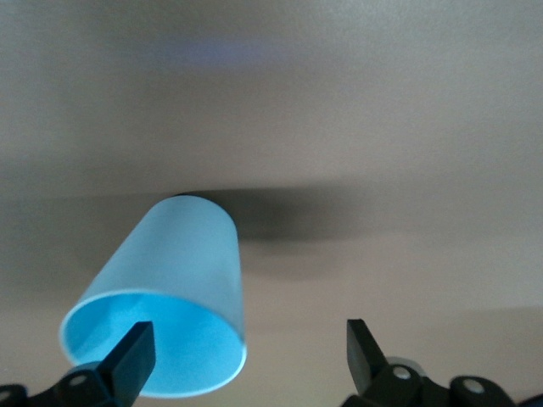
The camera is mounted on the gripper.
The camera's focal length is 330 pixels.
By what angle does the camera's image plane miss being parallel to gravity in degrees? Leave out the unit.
57

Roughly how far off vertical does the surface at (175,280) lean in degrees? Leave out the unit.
6

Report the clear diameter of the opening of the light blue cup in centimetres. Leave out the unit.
7.0

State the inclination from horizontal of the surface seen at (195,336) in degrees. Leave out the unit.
79

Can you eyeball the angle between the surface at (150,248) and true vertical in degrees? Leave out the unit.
6

